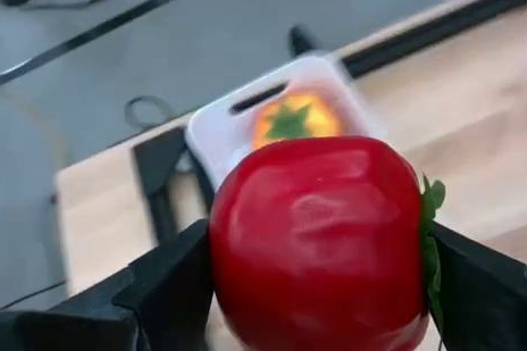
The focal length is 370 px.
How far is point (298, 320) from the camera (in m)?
0.08
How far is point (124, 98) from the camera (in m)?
1.53
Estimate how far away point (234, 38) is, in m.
1.51
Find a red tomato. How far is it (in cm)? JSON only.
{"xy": [315, 217], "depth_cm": 8.2}
